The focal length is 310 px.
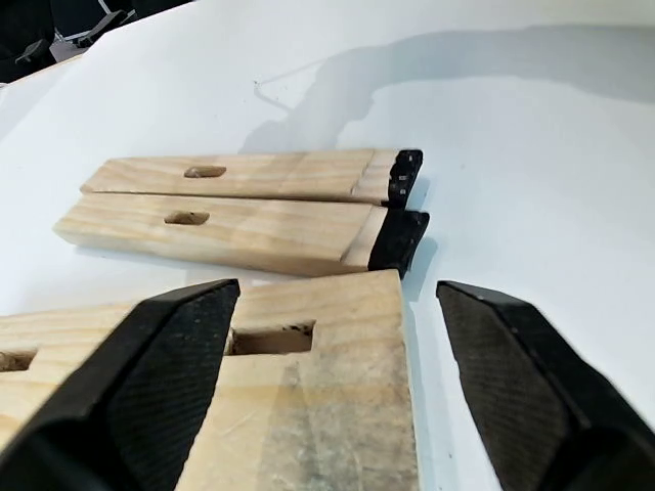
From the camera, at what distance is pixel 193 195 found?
197mm

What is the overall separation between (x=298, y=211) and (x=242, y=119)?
151mm

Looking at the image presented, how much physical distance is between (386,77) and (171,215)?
0.627ft

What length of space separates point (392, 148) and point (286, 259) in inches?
4.06

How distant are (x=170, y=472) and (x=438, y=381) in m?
0.089

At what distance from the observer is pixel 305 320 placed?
12.2 cm

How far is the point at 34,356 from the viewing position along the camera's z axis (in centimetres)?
15.2

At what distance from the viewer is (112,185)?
21.9 centimetres

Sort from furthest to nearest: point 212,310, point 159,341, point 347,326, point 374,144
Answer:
point 374,144 → point 347,326 → point 212,310 → point 159,341

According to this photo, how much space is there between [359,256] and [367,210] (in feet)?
0.095

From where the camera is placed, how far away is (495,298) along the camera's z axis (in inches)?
2.86

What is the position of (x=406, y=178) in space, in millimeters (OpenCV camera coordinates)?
(39, -47, 164)

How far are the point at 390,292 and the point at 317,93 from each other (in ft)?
0.683

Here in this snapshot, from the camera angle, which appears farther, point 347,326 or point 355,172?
point 355,172

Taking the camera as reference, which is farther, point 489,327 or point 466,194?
point 466,194

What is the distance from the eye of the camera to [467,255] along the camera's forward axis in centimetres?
14.4

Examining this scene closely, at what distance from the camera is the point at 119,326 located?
0.063 meters

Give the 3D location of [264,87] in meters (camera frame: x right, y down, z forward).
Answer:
(-0.064, -0.165, 0.285)

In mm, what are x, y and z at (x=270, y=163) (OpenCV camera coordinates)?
(-40, -67, 198)

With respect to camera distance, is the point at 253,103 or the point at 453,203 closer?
the point at 453,203

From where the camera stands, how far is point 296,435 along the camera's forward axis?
100 mm

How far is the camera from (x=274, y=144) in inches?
9.24

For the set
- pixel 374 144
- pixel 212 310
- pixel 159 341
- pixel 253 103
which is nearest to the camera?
pixel 159 341
